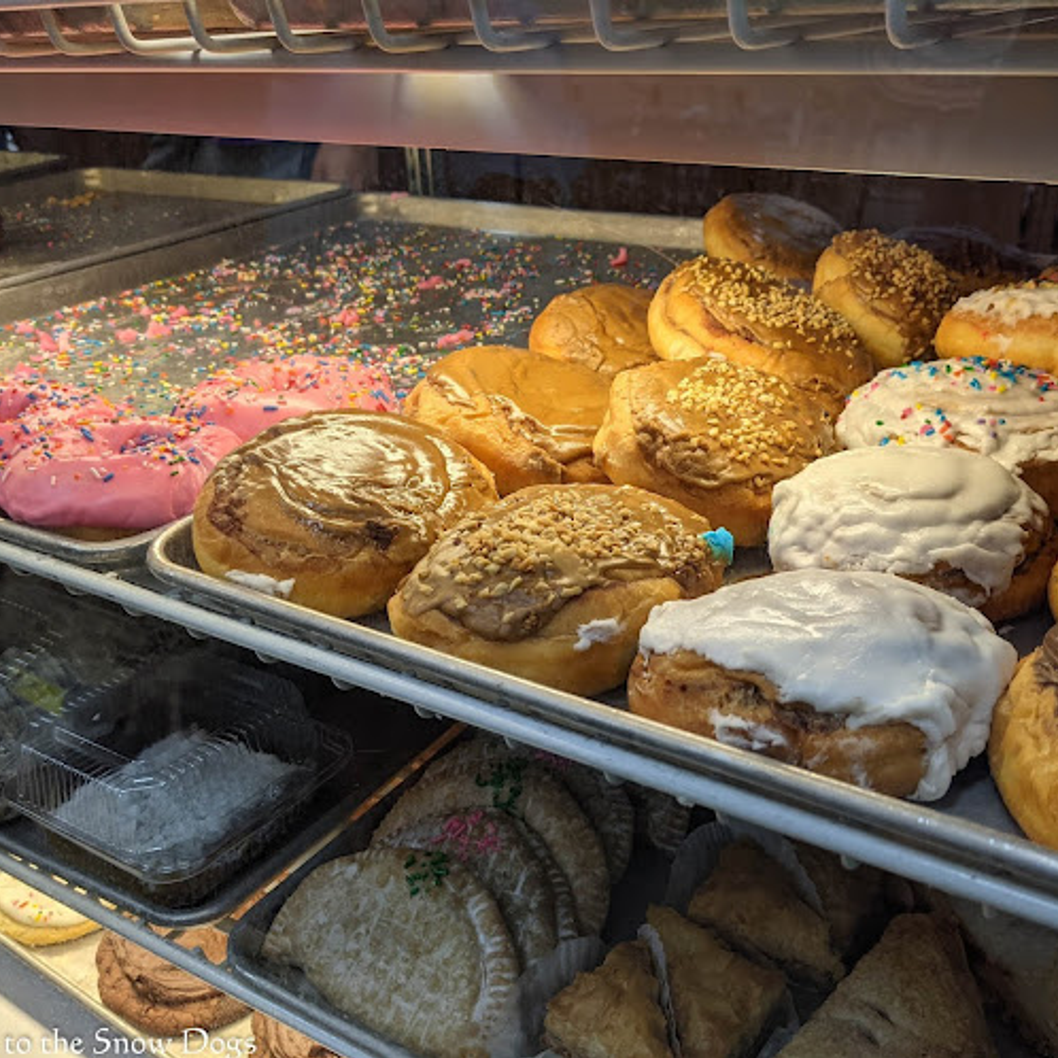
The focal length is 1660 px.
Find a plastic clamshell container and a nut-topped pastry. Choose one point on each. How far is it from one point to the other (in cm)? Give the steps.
Plastic clamshell container: at (181, 778), depth ≈ 68.4 cm
Nut-topped pastry: at (555, 583), depth ≈ 53.2 cm
Gap in the image plane ≈ 17.8 cm
Depth gap = 68.4 - 53.2 = 15.2 cm
Straight-line distance = √(gap in the image plane² + depth gap²) = √(17.8² + 15.2²) = 23.4 cm
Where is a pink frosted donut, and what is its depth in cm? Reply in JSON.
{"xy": [111, 474], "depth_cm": 63.7}
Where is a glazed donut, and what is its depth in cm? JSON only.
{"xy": [829, 676], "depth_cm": 47.8}
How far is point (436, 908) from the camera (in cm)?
60.2
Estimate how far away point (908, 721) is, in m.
0.466
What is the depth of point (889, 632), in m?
0.486
